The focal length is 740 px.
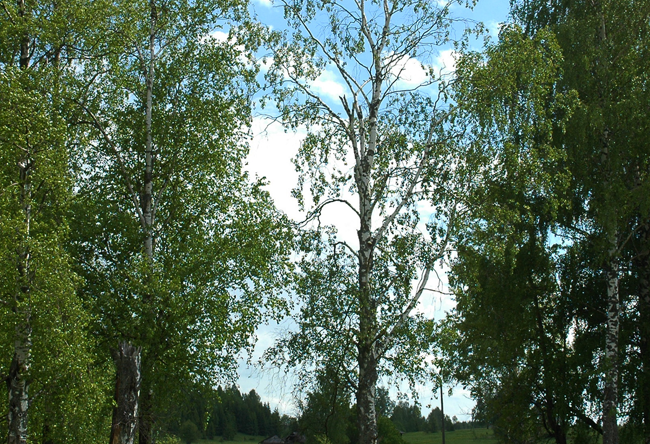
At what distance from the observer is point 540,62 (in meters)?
22.9

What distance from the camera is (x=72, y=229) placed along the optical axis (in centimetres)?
1922

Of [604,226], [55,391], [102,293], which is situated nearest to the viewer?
[55,391]

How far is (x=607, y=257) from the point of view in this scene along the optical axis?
25.6 meters

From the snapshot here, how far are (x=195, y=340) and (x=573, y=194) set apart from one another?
1528 centimetres

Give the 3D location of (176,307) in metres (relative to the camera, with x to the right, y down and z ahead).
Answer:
(-3.65, 2.09, 17.99)

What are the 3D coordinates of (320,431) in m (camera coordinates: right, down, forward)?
(-0.17, 6.71, 23.85)

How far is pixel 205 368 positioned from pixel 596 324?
16303 mm

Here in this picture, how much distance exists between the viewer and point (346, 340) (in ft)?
68.0

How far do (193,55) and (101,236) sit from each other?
5.80 metres

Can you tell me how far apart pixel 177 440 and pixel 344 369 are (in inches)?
1397

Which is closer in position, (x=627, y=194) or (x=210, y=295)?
(x=210, y=295)

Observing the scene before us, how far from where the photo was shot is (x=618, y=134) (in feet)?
86.1

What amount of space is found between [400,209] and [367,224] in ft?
3.76

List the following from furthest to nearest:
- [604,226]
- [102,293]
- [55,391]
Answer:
1. [604,226]
2. [102,293]
3. [55,391]

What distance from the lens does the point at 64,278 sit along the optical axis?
1503 cm

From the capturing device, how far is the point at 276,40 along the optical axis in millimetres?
22075

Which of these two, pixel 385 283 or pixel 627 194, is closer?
pixel 385 283

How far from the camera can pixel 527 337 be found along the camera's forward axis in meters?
27.8

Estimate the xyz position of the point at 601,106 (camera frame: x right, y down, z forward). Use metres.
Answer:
(9.88, -4.17, 27.09)

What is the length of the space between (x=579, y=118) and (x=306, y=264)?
1120cm

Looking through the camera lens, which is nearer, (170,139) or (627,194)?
(170,139)

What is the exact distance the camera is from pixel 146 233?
19.0 m
